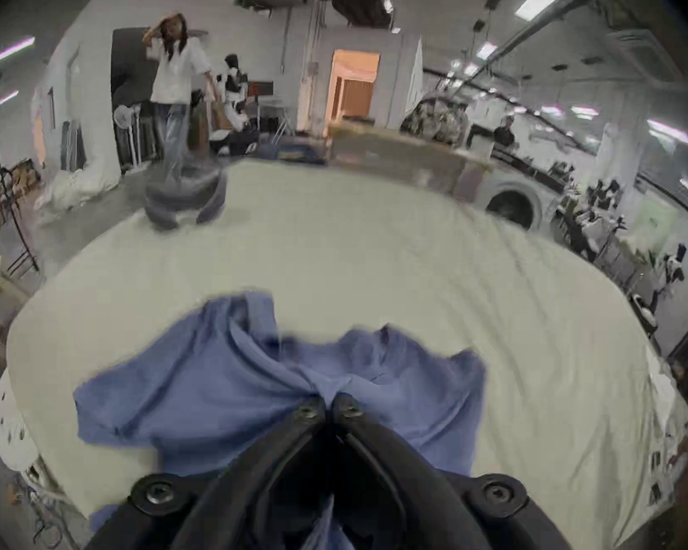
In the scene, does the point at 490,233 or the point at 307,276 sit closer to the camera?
the point at 307,276

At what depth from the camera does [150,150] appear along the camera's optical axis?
9.496ft

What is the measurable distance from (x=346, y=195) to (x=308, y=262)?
32.3 centimetres

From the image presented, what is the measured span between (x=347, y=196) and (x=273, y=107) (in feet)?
17.219

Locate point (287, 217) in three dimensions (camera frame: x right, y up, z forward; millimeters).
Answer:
(-112, 118, 465)

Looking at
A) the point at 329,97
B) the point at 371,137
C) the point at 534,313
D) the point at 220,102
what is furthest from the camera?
the point at 329,97

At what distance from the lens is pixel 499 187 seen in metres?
1.216

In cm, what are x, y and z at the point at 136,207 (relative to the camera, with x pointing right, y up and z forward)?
(-201.2, 71.4, 169.8)

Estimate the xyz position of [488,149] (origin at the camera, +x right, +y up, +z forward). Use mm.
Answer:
(862, 753, 1137)

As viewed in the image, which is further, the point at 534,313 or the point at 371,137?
the point at 371,137

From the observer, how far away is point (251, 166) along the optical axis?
2.279 ft

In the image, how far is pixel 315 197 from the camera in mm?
564

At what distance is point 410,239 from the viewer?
49.4cm

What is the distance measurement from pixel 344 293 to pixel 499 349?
10.14 inches

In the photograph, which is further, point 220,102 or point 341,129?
point 220,102

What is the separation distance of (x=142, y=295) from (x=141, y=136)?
4.540 meters

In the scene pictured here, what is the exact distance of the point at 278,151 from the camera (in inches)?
30.88

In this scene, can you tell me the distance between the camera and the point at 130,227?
1.195 ft

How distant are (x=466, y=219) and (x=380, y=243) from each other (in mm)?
412

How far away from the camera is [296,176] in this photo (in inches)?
26.44

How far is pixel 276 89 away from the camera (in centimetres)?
444.6

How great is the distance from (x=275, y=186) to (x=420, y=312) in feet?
1.568

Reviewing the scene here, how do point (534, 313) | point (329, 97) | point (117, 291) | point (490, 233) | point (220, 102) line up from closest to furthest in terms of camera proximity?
point (117, 291)
point (534, 313)
point (490, 233)
point (220, 102)
point (329, 97)
